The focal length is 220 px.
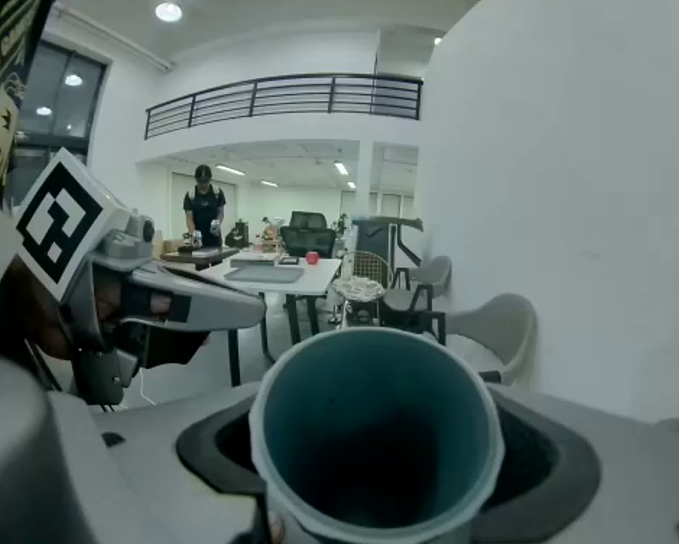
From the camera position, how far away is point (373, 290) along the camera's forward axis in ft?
5.460

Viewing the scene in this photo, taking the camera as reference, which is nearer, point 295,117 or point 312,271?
point 312,271

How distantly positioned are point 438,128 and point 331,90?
2313mm

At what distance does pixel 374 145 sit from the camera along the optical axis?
3.265m

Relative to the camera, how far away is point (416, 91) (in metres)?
2.971

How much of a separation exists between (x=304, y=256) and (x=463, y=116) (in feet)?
6.068

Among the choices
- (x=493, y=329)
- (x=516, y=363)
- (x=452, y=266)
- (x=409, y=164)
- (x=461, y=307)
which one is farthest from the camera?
(x=409, y=164)

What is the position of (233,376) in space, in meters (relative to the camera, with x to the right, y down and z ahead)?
(-0.640, 0.601, 1.179)

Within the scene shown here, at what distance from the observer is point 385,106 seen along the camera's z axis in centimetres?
313.7

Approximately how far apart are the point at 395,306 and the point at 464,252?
599 millimetres

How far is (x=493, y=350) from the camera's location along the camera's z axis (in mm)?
728

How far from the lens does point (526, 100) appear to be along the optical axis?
590mm

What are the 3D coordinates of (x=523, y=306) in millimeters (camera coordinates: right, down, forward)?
(674, 123, 628)

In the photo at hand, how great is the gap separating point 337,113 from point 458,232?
310.0cm

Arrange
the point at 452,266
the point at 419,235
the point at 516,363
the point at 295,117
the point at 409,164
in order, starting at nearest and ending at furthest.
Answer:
the point at 516,363
the point at 452,266
the point at 419,235
the point at 295,117
the point at 409,164

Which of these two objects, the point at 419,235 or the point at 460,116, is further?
the point at 419,235

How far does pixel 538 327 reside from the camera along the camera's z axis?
0.555 meters

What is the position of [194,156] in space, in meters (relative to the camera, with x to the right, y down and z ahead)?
(-3.511, -2.695, 4.560)

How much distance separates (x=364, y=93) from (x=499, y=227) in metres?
3.661

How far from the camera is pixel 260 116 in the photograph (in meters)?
3.453

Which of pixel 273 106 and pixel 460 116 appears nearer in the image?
pixel 460 116

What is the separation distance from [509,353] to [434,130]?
2575mm

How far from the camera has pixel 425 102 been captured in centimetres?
266.7
